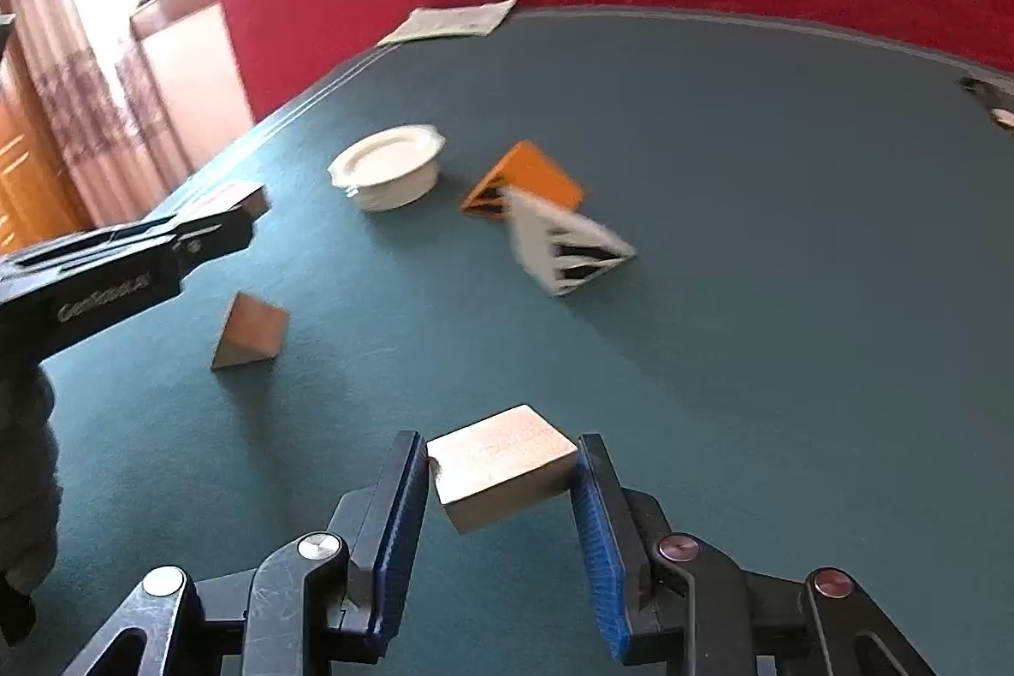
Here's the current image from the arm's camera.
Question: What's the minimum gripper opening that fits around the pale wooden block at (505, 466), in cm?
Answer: Probably around 3.1 centimeters.

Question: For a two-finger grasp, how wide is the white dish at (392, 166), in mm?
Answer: I'd put it at 60 millimeters.

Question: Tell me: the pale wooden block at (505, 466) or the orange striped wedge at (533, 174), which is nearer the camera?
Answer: The pale wooden block is the nearer one.

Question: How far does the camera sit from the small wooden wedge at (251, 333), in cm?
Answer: The camera is 21.9 centimeters from the small wooden wedge at (251, 333).

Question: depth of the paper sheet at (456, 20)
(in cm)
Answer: Roughly 54.1 centimeters.

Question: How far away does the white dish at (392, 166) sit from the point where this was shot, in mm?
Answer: Around 281 millimeters.

